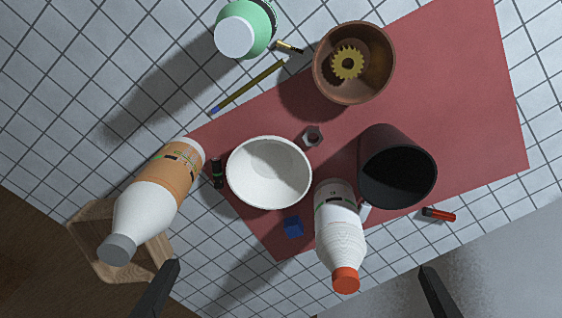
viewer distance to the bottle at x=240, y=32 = 24 centimeters
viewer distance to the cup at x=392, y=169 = 42 centimeters
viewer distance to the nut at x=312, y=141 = 42 centimeters
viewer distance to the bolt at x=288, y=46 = 36 centimeters
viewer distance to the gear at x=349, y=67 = 36 centimeters
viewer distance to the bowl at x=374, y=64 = 36 centimeters
